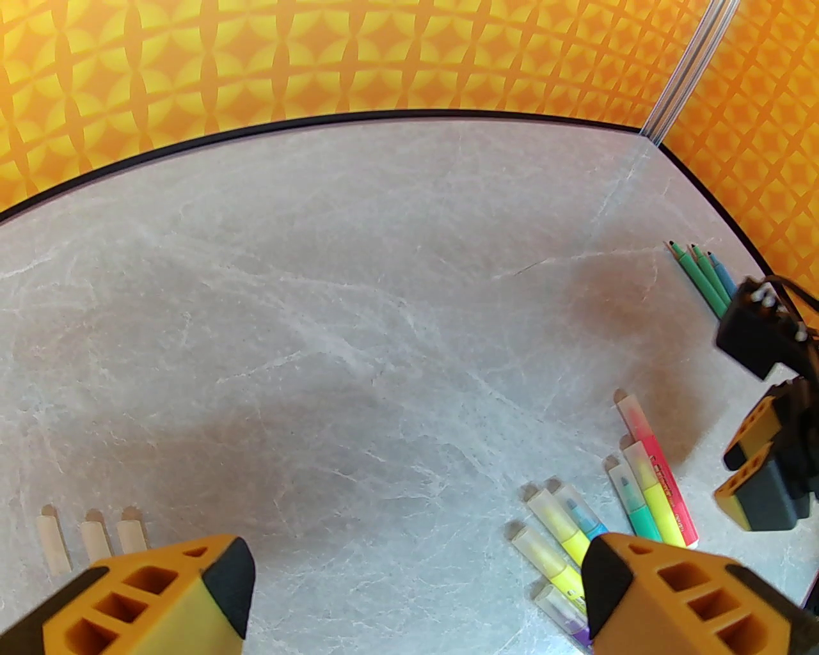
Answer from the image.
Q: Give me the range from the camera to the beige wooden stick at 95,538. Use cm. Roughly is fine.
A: approx. 18 cm
